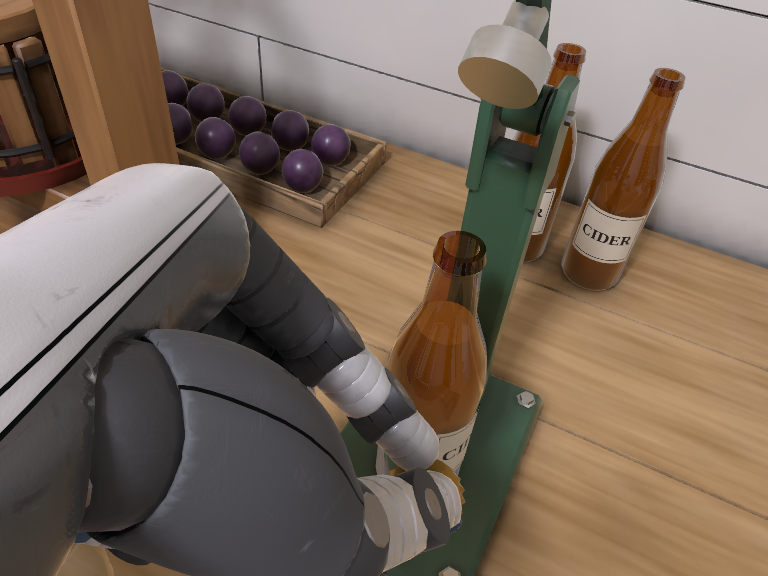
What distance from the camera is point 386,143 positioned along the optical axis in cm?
74.2

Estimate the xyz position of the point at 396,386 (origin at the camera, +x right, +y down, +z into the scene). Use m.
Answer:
(0.005, 0.036, 0.225)

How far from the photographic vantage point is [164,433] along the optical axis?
0.320ft

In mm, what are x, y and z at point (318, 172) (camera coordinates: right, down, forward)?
(-71, -125, 675)

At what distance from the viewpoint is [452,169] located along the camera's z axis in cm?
76.3

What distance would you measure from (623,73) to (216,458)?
0.64m

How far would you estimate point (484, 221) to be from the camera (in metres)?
0.37

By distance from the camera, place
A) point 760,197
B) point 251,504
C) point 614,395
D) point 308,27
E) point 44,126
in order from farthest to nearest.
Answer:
point 308,27, point 760,197, point 614,395, point 44,126, point 251,504

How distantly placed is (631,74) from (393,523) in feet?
1.94

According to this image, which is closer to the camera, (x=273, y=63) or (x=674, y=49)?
(x=674, y=49)

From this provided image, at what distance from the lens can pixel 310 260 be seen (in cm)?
62.8

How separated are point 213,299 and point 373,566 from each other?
7.1cm

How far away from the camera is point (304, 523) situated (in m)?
0.12

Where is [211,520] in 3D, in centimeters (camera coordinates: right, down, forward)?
(-2.9, 3.9, 10.4)

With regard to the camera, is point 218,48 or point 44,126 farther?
point 218,48

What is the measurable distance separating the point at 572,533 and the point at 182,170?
39.8 cm

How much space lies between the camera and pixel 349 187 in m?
0.69

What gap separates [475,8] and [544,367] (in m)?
0.38

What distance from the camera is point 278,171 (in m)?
0.72

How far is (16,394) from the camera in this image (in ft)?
0.27

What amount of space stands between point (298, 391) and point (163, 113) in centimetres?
39.2

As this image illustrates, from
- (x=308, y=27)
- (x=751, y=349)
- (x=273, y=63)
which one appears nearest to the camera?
(x=751, y=349)

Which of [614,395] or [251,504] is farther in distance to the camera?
[614,395]
